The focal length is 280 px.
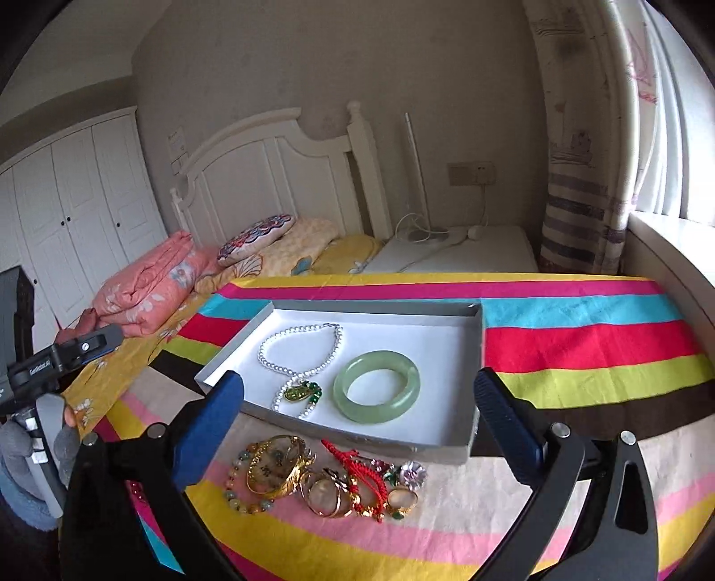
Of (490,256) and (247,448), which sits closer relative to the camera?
(247,448)

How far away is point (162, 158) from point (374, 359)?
225.6cm

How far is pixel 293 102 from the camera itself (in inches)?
38.84

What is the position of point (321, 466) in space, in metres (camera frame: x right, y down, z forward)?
(-0.031, 0.139, 0.190)

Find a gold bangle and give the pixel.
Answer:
[277,465]

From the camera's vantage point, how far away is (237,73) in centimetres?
97.6

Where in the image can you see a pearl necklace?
(286,352)

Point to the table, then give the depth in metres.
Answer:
(581,339), 0.224 metres

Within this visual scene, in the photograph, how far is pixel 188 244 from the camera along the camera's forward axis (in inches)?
45.69

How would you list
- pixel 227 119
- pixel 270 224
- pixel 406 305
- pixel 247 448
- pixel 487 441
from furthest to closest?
pixel 227 119 > pixel 270 224 > pixel 406 305 > pixel 247 448 > pixel 487 441

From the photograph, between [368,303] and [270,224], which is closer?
[368,303]

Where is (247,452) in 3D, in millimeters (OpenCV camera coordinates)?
(-103, 144, 208)

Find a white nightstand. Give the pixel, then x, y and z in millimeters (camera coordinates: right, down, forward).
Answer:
(469, 254), at (329, -120, 773)

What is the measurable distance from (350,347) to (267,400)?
0.11m

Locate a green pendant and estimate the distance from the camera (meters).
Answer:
(304, 393), 0.256 meters

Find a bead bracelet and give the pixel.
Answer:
(243, 487)

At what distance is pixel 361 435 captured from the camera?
181 millimetres

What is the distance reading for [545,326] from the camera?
0.26m

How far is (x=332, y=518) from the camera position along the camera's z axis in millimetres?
149

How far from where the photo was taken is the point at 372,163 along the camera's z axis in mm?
976

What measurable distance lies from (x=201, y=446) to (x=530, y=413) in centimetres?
10.2

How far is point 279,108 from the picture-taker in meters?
1.03

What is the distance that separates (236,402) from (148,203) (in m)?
2.51
